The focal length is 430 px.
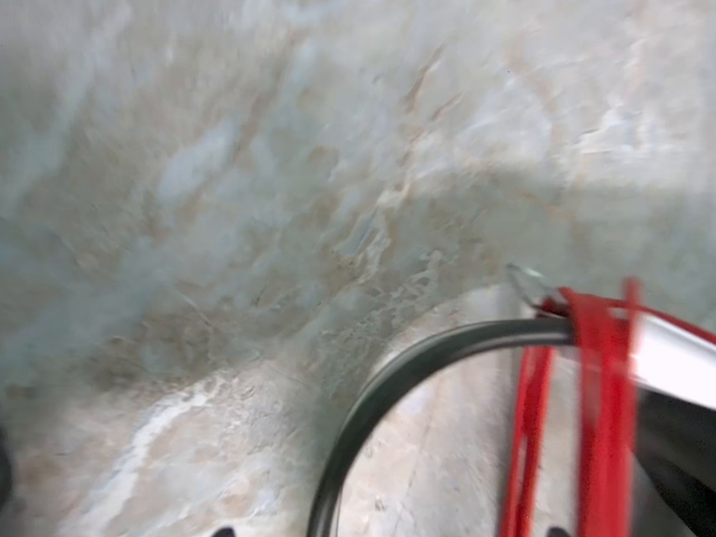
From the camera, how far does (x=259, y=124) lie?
165 mm

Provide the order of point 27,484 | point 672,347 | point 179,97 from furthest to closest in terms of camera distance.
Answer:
point 179,97 → point 27,484 → point 672,347

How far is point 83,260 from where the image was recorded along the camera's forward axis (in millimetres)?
149

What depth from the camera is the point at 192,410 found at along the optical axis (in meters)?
0.147

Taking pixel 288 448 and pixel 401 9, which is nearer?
pixel 288 448

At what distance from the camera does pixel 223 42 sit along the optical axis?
167mm

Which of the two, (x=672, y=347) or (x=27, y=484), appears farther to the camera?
(x=27, y=484)

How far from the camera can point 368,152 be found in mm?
170

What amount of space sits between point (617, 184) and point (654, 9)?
85 millimetres

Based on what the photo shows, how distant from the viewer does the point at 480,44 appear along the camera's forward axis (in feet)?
0.606

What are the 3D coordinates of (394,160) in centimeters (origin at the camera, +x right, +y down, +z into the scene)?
(1.5, -3.8, 17.1)

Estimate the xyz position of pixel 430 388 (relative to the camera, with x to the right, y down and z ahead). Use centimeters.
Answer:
(2.8, 4.3, 16.0)

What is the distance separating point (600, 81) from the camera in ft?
0.631

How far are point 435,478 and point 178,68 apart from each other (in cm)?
16.7

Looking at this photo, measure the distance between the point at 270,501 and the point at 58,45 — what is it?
16.1 cm

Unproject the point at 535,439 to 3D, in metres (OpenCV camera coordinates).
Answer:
(0.070, 0.063, 0.161)

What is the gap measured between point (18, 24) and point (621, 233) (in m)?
0.237

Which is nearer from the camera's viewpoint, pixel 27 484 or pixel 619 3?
pixel 27 484

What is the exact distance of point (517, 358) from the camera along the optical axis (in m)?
0.168

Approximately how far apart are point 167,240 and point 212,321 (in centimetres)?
3.0

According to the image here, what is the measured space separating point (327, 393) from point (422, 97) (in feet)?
0.375

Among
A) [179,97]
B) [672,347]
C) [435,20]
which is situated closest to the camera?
[672,347]

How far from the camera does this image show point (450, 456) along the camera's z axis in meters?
0.158
